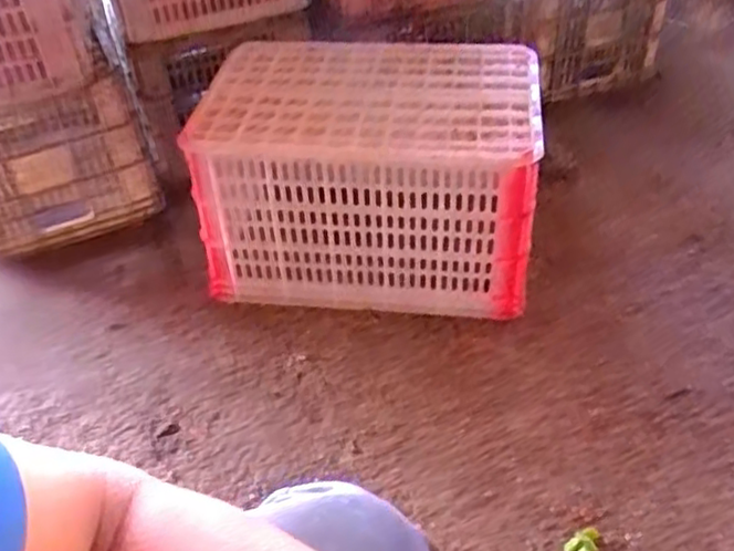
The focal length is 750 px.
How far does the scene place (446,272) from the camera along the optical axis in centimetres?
113.1

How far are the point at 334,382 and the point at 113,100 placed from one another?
606 millimetres

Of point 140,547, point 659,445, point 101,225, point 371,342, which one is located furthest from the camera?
point 101,225

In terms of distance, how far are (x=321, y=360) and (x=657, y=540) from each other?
19.88 inches

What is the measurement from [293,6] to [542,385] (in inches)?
32.03

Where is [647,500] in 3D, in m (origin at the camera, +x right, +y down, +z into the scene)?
(0.341, 0.274, 0.916)

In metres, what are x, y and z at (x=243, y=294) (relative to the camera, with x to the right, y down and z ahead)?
(-0.198, 0.031, 1.210)

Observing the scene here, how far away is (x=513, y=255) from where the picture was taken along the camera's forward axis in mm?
1097

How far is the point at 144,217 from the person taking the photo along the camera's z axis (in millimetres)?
1357

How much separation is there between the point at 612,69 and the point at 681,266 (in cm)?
57.2

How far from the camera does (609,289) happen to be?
4.027 feet

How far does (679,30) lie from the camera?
5.787 feet

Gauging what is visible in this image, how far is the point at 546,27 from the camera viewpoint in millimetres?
1524

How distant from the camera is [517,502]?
3.024 ft

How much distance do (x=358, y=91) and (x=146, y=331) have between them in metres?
0.49

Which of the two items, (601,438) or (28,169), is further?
(28,169)

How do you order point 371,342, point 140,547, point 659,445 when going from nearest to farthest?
point 140,547 < point 659,445 < point 371,342

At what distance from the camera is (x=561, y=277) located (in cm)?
125.6

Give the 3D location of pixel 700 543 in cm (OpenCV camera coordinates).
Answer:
(38.6, 31.1, 87.2)

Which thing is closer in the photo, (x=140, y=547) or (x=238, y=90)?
(x=140, y=547)

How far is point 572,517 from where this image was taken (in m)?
0.90

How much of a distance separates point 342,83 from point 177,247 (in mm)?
421
